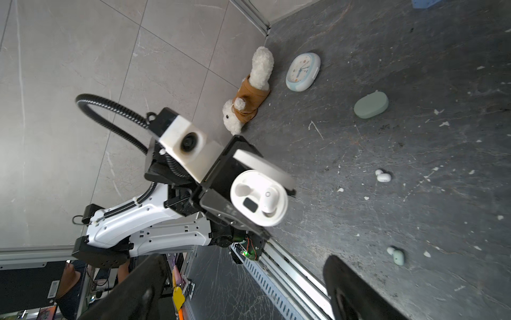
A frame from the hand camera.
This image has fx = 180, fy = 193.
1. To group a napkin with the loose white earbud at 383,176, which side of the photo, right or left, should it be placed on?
right
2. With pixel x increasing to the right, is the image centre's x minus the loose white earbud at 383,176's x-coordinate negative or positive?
negative
